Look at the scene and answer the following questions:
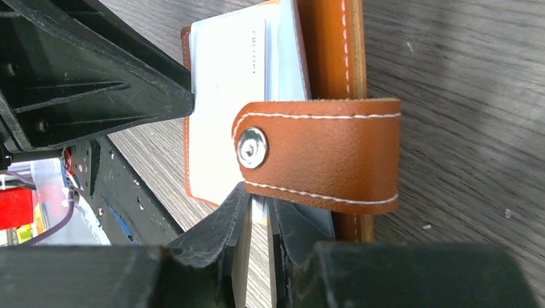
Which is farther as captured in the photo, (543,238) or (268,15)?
(268,15)

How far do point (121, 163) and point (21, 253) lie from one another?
292 mm

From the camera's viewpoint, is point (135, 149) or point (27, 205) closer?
point (135, 149)

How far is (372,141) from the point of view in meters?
0.074

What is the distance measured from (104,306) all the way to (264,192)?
6.4cm

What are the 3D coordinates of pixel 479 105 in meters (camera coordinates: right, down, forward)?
(0.059, -0.014, 0.096)

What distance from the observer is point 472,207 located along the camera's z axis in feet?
0.329

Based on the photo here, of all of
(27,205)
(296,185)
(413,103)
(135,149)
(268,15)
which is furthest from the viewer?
(27,205)

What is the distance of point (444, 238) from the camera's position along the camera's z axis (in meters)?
0.107

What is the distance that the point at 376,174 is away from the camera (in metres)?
0.075

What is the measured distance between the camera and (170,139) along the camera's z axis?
0.756 ft

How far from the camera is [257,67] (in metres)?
0.142

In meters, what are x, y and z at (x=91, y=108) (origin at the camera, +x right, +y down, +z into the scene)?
(-0.088, -0.022, 0.158)

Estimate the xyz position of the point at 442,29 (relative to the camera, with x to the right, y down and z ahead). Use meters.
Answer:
(0.051, -0.037, 0.100)

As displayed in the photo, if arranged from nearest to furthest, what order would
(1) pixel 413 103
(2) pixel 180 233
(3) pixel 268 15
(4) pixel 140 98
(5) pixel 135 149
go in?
(1) pixel 413 103 < (3) pixel 268 15 < (4) pixel 140 98 < (2) pixel 180 233 < (5) pixel 135 149

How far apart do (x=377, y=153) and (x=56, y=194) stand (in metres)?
0.586

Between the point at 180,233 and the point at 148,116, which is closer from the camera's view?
the point at 148,116

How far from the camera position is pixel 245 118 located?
9.1 centimetres

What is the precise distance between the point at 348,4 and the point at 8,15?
4.88 inches

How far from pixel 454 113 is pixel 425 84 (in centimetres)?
1.3

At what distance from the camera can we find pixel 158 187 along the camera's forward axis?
0.254 metres

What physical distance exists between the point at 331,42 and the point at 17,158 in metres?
0.403

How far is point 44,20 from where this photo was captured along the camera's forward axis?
120 millimetres
